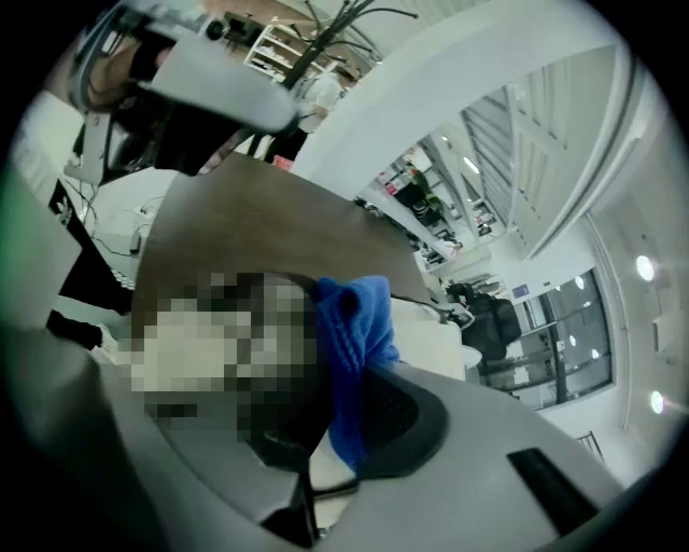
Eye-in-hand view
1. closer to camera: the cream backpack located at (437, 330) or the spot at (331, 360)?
spot at (331, 360)
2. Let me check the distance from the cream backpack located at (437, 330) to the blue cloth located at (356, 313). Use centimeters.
12.9
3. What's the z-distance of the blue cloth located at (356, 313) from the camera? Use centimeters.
9.2
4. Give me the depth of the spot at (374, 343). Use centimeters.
9.8
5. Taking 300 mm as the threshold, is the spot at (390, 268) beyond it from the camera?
Yes.
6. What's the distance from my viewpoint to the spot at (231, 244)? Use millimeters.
208
